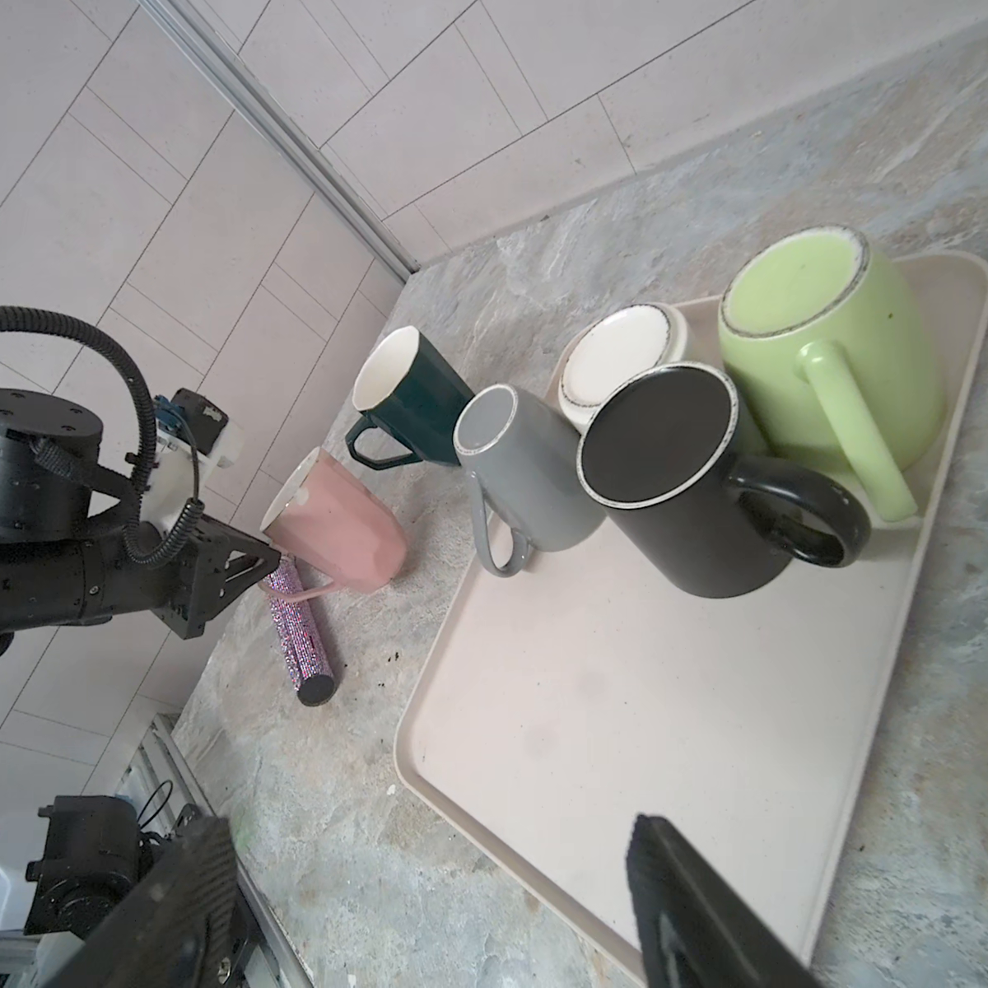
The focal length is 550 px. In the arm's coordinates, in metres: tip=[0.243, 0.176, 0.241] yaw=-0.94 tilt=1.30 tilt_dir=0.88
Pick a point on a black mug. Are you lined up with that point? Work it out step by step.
Black mug: at (694, 499)
Where the gripper would land if lowered straight down: (794, 972)
Gap right in the picture: about 0.046 m (measured in the arm's xy plane; from this camera angle, the point appears left of the landing spot)
Gap up in the picture: about 0.150 m
Picture right, in the arm's axes = (cos(yaw), sin(yaw)) = (cos(-0.94), sin(-0.94)) = (0.590, -0.808)
Picture up, in the arm's axes = (-sin(yaw), cos(yaw)) = (0.808, 0.590)
Move = gap right * picture right + gap up * picture up = 0.046 * (0.590, -0.808) + 0.150 * (0.808, 0.590) = (0.148, 0.051) m
New position = tip + move = (0.243, 0.176) + (0.148, 0.051) = (0.391, 0.227) m
Distance to move = sqrt(0.148^2 + 0.051^2) = 0.157 m
Lined up (within 0.02 m)? 0.157 >= 0.02, so no
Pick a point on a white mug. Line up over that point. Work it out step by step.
White mug: at (639, 337)
Where the gripper would land if lowered straight down: (794, 972)
Gap right in the picture: about 0.054 m (measured in the arm's xy plane; from this camera angle, the point appears left of the landing spot)
Gap up in the picture: about 0.271 m
Picture right, in the arm's axes = (cos(yaw), sin(yaw)) = (cos(-0.94), sin(-0.94)) = (0.590, -0.808)
Picture up, in the arm's axes = (-sin(yaw), cos(yaw)) = (0.808, 0.590)
Move = gap right * picture right + gap up * picture up = 0.054 * (0.590, -0.808) + 0.271 * (0.808, 0.590) = (0.251, 0.116) m
New position = tip + move = (0.243, 0.176) + (0.251, 0.116) = (0.494, 0.292) m
Distance to move = sqrt(0.251^2 + 0.116^2) = 0.277 m
Lined up to begin with (within 0.02 m)? 0.277 >= 0.02, so no
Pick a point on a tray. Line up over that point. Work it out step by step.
Tray: at (612, 697)
Where the gripper would land if lowered straight down: (794, 972)
Gap right in the picture: about -0.047 m
Gap up in the picture: about 0.125 m
Picture right, in the arm's axes = (cos(yaw), sin(yaw)) = (cos(-0.94), sin(-0.94)) = (0.590, -0.808)
Picture up, in the arm's axes = (-sin(yaw), cos(yaw)) = (0.808, 0.590)
Move = gap right * picture right + gap up * picture up = -0.047 * (0.590, -0.808) + 0.125 * (0.808, 0.590) = (0.073, 0.112) m
New position = tip + move = (0.243, 0.176) + (0.073, 0.112) = (0.316, 0.288) m
Distance to move = sqrt(0.073^2 + 0.112^2) = 0.134 m
Lined up to begin with (within 0.02 m)? 0.134 >= 0.02, so no
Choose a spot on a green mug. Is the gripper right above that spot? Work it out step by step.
Green mug: at (831, 361)
Where the gripper would land if lowered straight down: (794, 972)
Gap right in the picture: about 0.114 m
Gap up in the picture: about 0.174 m
Picture right, in the arm's axes = (cos(yaw), sin(yaw)) = (cos(-0.94), sin(-0.94)) = (0.590, -0.808)
Picture up, in the arm's axes = (-sin(yaw), cos(yaw)) = (0.808, 0.590)
Move = gap right * picture right + gap up * picture up = 0.114 * (0.590, -0.808) + 0.174 * (0.808, 0.590) = (0.208, 0.011) m
New position = tip + move = (0.243, 0.176) + (0.208, 0.011) = (0.451, 0.187) m
Distance to move = sqrt(0.208^2 + 0.011^2) = 0.208 m
Lined up (within 0.02 m)? 0.208 >= 0.02, so no
